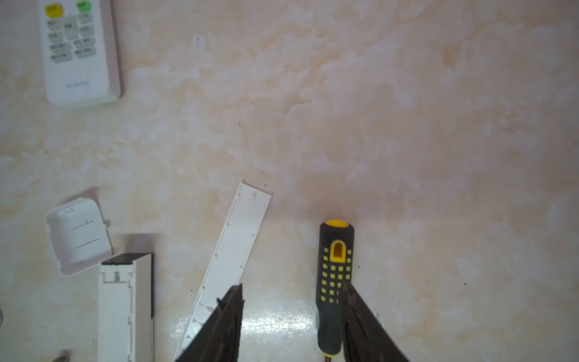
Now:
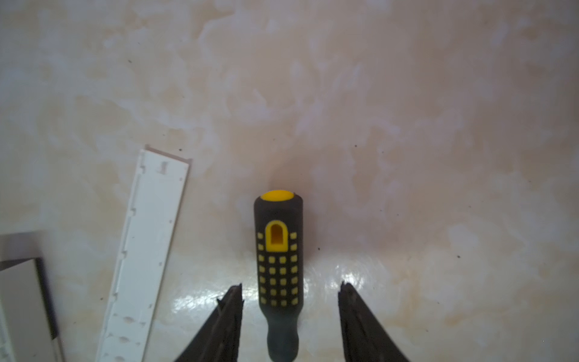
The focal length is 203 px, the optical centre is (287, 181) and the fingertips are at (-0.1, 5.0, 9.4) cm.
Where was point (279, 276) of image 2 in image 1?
[337, 280]
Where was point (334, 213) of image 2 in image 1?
[372, 240]
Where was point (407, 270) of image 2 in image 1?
[426, 290]
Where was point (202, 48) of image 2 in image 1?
[288, 121]
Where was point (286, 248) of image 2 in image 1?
[343, 260]
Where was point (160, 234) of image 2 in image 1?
[244, 244]
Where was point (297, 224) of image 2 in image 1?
[351, 244]
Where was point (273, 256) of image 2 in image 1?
[334, 265]
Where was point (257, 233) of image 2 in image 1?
[323, 248]
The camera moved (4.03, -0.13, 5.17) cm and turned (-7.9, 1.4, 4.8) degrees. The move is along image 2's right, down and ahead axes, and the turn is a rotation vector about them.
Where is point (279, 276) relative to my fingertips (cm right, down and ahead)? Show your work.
Same point in image 1: (337, 280)
Lens distortion: small
Corrected for the turn = (337, 280) rotated by (7.9, -1.4, -4.8) degrees = (336, 243)
Parallax in x = 336 - 279 = 57 px
Pixels from centre = 336 - 287 = 49 px
Depth = (focal length * move right - pixels from centre * move ahead) / parallax = (203 * 4.03 - 49 * 5.17) / 57 = (818.09 - 253.33) / 57 = 564.76 / 57 = 9.9 cm
Right of the camera: about -0.4 cm
Down from the camera: about 4.3 cm
Offset = (right, down, depth) - fingertips = (-0.4, 4.3, 9.9) - (-0.1, 5.0, 9.4) = (-0.3, -0.7, 0.5) cm
Between the fingers? maybe
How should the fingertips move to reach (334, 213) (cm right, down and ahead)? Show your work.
Same point in image 1: (372, 240)
Lens distortion: small
Corrected for the turn = (372, 240) rotated by (7.9, -1.4, -4.8) degrees = (367, 203)
Parallax in x = 367 - 334 = 33 px
Pixels from centre = 367 - 287 = 80 px
Depth = (focal length * move right - pixels from centre * move ahead) / parallax = (203 * 4.03 - 80 * 5.17) / 33 = (818.09 - 413.6) / 33 = 404.49 / 33 = 12.3 cm
Right of the camera = (x - centre x) * depth / focal length = (334 - 287) * 12.3 / 203 = 2.8 cm
Down from the camera = (y - centre y) * depth / focal length = (213 - 181) * 12.3 / 203 = 1.9 cm
Offset = (right, down, depth) - fingertips = (2.8, 1.9, 12.3) - (-0.1, 5.0, 9.4) = (2.9, -3.1, 2.9) cm
Between the fingers? no
